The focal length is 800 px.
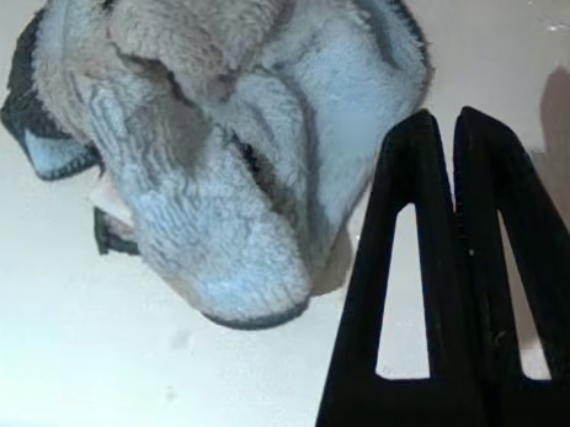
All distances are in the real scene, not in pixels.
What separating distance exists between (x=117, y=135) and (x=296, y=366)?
95 millimetres

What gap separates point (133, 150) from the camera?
0.217 m

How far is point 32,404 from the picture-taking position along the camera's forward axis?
11.45 inches

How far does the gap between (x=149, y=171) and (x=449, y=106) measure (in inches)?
3.84

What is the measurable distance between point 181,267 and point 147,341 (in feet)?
0.202

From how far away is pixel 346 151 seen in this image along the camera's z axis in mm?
247

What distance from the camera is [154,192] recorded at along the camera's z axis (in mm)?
214

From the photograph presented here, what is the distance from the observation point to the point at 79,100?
0.232 m

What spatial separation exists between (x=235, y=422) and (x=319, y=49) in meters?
0.123

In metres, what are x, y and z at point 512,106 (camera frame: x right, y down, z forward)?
(0.072, -0.034, 0.244)

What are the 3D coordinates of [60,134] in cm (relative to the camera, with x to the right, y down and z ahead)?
(-7.2, -2.6, 27.1)

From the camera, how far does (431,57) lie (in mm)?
253

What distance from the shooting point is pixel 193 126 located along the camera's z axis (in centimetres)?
23.5

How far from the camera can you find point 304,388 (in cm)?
26.1

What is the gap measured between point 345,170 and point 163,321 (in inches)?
3.28

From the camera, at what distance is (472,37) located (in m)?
0.250

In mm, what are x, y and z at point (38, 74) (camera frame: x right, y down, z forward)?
(-74, -43, 252)
